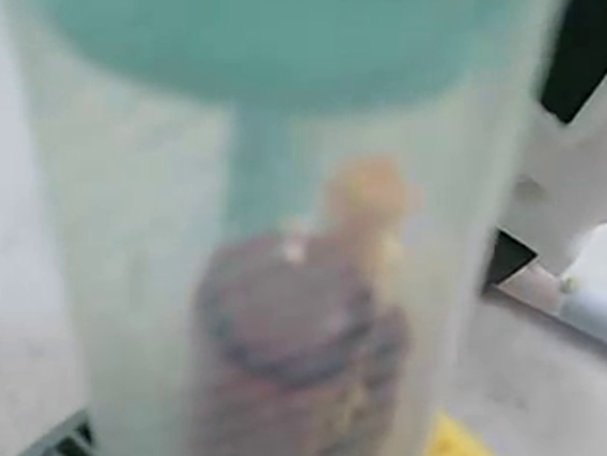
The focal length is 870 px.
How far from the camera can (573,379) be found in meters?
0.263

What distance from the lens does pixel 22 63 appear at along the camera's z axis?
37.3 cm

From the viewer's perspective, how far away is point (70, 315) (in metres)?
0.269

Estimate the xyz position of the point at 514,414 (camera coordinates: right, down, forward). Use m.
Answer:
(0.060, 0.053, 0.254)

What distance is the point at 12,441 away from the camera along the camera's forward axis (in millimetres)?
245

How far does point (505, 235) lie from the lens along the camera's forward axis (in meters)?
0.248

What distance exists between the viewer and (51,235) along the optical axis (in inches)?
11.80

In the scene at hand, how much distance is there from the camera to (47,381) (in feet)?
0.850

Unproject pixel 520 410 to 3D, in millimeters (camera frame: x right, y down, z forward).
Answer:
(62, 52, 255)

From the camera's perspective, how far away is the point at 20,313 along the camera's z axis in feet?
0.909
